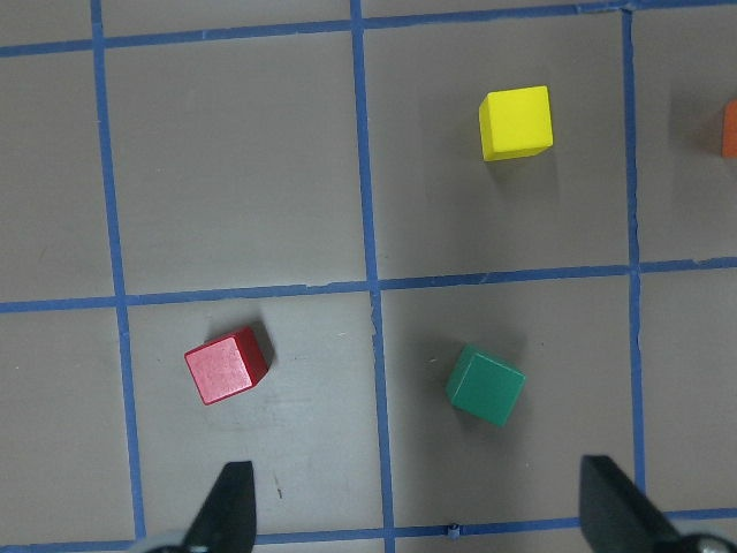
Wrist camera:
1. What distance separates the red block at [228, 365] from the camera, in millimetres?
455 mm
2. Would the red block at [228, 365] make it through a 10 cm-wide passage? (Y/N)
Y
